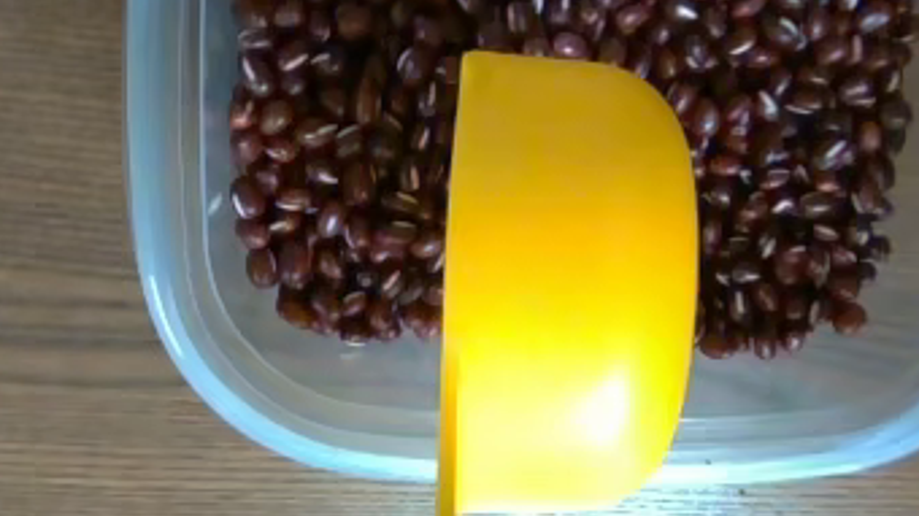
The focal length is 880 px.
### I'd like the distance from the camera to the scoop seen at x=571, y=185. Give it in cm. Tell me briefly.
Measured from the camera, the scoop seen at x=571, y=185 is 10.5cm away.

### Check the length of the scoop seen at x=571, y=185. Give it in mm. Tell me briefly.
Measured end to end, the scoop seen at x=571, y=185 is approximately 58mm.

